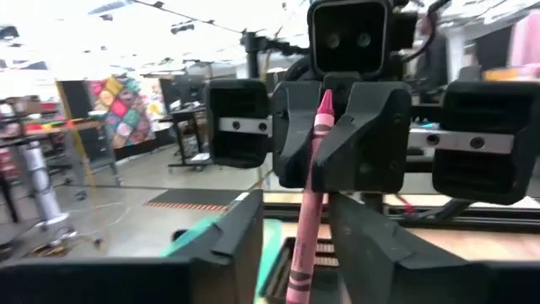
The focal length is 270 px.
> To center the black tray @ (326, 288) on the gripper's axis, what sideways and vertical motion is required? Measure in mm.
right by 78 millimeters; down by 300 millimeters
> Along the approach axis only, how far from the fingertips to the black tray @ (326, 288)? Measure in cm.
about 24.5 centimeters
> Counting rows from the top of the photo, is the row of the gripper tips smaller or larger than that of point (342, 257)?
smaller
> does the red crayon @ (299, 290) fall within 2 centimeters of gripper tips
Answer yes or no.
no
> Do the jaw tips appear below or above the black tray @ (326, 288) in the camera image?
above
